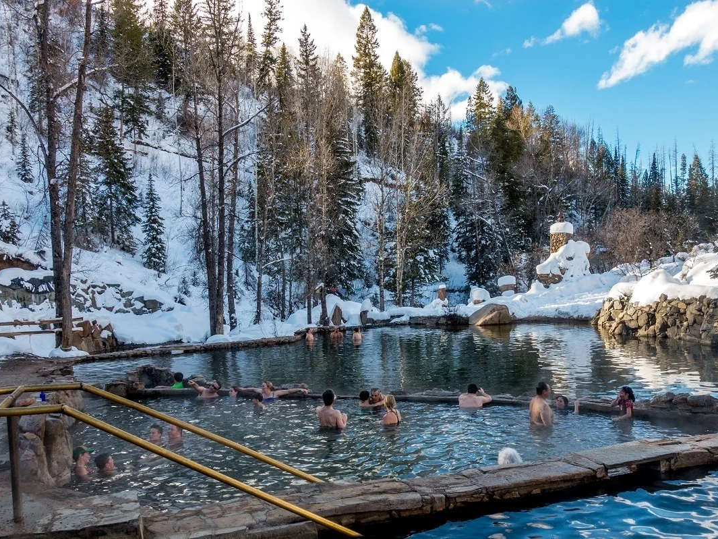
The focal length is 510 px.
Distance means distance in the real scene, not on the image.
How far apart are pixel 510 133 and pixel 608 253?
1586cm

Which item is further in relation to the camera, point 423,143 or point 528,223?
point 528,223

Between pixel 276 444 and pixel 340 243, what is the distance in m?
25.7

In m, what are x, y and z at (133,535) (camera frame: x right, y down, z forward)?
(-1.53, 1.81, 3.50)

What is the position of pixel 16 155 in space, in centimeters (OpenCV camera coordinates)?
(-2188, -729, 3306)

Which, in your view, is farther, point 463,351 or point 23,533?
point 463,351

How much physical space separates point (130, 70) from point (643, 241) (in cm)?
2789

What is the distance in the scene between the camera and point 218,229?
2011cm

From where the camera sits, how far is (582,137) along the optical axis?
6401 centimetres

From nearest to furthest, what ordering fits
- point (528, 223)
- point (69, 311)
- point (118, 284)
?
1. point (69, 311)
2. point (118, 284)
3. point (528, 223)

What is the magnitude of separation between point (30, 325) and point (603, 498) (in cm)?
1678

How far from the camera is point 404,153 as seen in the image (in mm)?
31881

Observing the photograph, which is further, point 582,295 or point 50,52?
point 582,295

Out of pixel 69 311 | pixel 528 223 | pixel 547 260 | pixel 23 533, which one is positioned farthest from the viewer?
pixel 528 223

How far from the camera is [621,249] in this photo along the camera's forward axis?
96.4 feet

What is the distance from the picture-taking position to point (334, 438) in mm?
7968

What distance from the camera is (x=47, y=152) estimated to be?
1774cm

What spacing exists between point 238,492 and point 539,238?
37839mm

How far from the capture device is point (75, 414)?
3.14 meters

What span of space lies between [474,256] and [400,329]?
645 inches

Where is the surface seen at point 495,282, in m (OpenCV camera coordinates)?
(10.00, 0.94, 37.13)

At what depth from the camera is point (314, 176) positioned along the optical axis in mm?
25915

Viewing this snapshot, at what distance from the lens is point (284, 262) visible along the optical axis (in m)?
29.0
